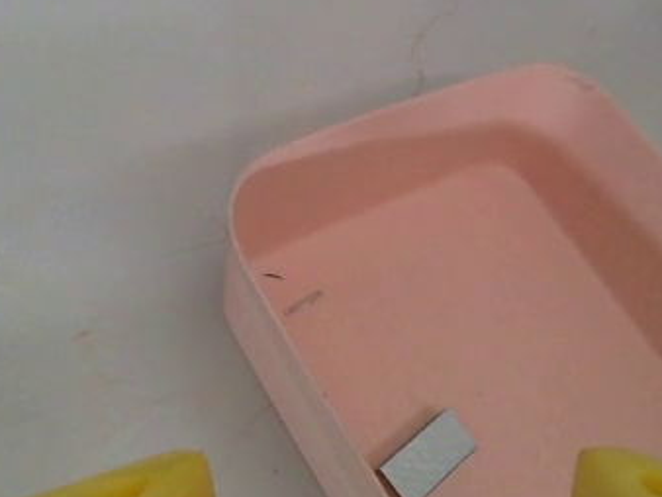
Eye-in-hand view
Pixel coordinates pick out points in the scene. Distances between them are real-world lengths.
The estimated distance from the point at <138, 175> to the point at <245, 443> is eight centimetres.
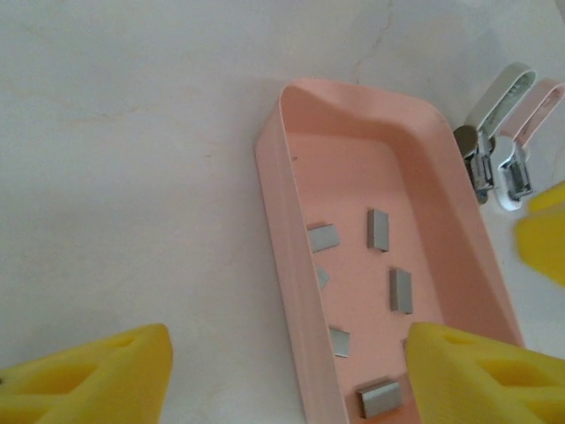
The estimated distance from the point at <170, 232> to the point at <34, 204> is five centimetres.
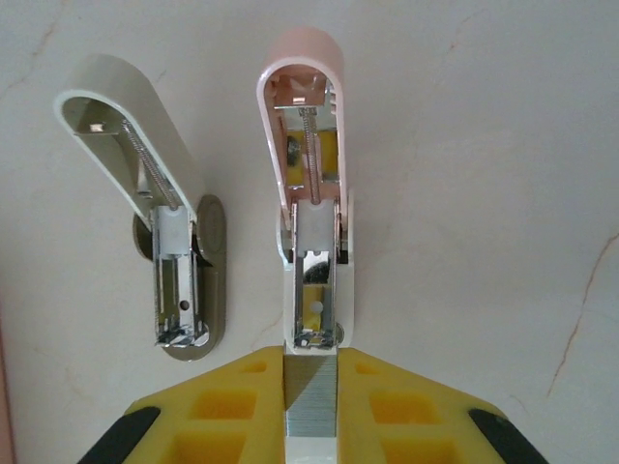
The estimated distance from the point at <555, 230> to the point at <434, 30> is nine centimetres.
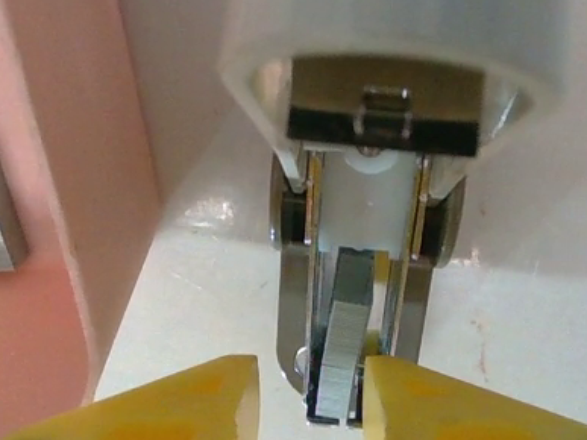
The estimated distance from the point at <223, 32> to the point at <149, 386> is six centimetres.
